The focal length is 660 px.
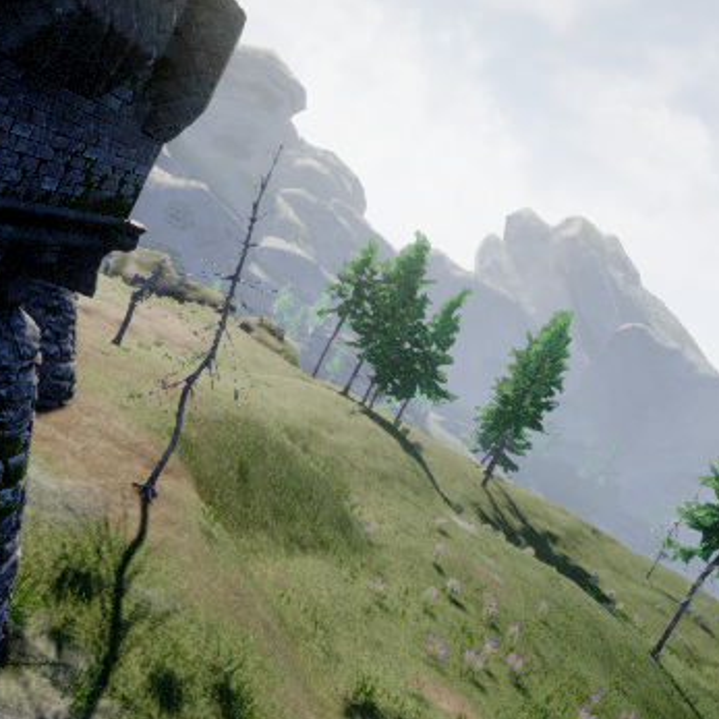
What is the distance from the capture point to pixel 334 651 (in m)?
17.1

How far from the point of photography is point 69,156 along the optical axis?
663 cm

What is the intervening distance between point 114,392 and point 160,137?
561 inches

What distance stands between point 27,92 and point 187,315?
162ft

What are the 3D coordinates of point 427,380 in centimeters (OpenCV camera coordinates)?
(454, 104, 4582)

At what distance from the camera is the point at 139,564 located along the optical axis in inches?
533

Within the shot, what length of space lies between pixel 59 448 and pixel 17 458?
24.6 feet

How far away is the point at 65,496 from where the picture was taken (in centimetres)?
1394

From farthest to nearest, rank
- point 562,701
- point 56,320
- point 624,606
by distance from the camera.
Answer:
point 624,606, point 562,701, point 56,320

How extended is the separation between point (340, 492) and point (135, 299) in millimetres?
11602

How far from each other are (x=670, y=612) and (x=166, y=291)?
47229 mm

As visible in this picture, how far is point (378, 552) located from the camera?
2498 cm

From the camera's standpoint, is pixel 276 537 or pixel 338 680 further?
pixel 276 537

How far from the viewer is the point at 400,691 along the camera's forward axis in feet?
54.8

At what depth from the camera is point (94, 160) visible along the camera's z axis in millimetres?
7081

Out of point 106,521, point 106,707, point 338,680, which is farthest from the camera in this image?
point 338,680

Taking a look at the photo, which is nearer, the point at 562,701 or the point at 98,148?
the point at 98,148

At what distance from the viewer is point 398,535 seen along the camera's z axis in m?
27.3

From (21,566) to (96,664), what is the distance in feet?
6.86

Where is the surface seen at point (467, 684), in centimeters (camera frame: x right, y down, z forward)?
(276, 827, 1905)

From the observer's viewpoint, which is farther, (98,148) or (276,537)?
(276,537)

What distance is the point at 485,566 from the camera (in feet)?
96.7

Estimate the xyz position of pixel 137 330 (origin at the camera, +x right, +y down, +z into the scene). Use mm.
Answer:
(-12874, -1891, 38043)
